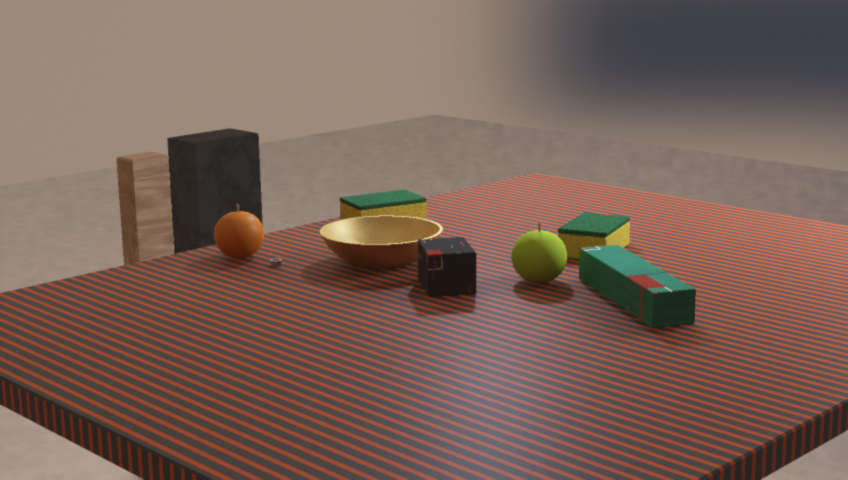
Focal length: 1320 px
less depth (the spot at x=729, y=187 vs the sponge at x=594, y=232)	The sponge at x=594, y=232
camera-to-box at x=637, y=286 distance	133 cm
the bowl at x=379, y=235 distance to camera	162 cm
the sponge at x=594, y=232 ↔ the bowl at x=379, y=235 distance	27 cm
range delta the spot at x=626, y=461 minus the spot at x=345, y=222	-62 cm
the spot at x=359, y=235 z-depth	162 cm
